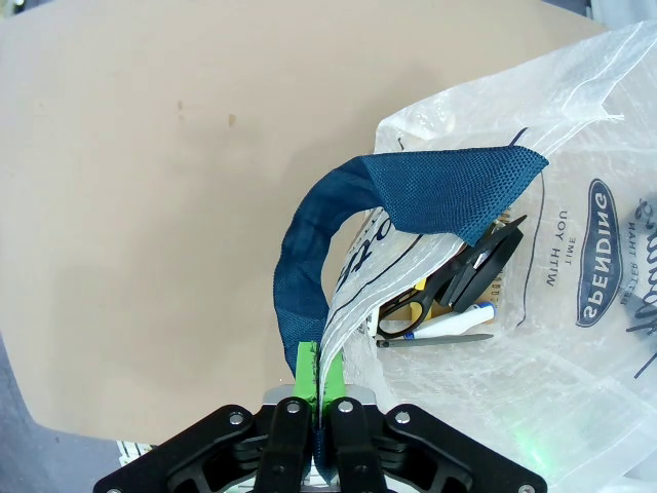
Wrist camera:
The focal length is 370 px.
the surface at [109, 414] distance from viewpoint - 39.1 centimeters
depth of the surface at [70, 303] - 35.9 centimeters
Euclidean distance the surface at [109, 414] to the surface at [157, 369] - 10.7 centimeters
line length the surface at [319, 92] to the surface at [199, 449] - 35.2 centimeters
nearest to cam (the surface at [73, 298]|the surface at [199, 449]) - the surface at [199, 449]
depth of the surface at [319, 92] - 35.9 centimeters
measured depth of the surface at [157, 369] - 38.9 centimeters
